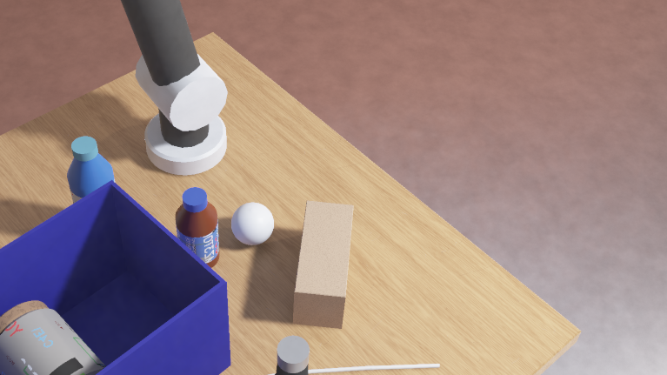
For this image, is the jar at column 39, row 353 less than 170 centimeters away from the camera?
(A) No
(B) Yes
(B)
Now determine: pixel column 595, row 197 or the ball at column 252, row 224, which is farther from the camera?
(A) pixel column 595, row 197
(B) the ball at column 252, row 224
(A)
Determine whether the box at column 323, row 264 is located at a distance greater than 50 centimeters from the camera.
(A) No
(B) Yes
(B)
Identify whichever of the bottle at column 198, row 225 and pixel column 517, row 162 lies farther from the camera.
(A) pixel column 517, row 162
(B) the bottle at column 198, row 225
(A)
How far back is pixel column 443, row 150 relative to pixel column 305, row 320, as seen by the camera?
(A) 59.5 centimeters
(B) 235.4 centimeters
(C) 118.3 centimeters
(C)
How far away from the viewer does pixel column 216, row 113 sit?
(A) 247.3 centimeters
(B) 121.7 centimeters
(B)
Between the box at column 323, row 264 and the bottle at column 198, row 225, what's the distance?
(A) 16.1 centimeters
(B) 22.9 centimeters
(C) 11.3 centimeters
(A)
